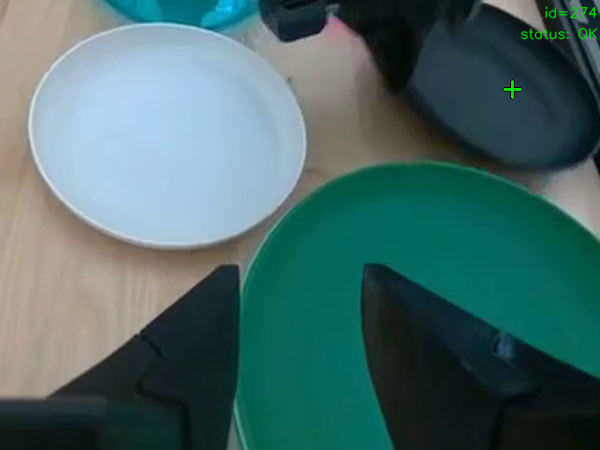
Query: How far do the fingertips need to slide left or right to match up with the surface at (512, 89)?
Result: 21.9 centimetres right.
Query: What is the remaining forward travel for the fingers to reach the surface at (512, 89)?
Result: Approx. 37.7 centimetres.
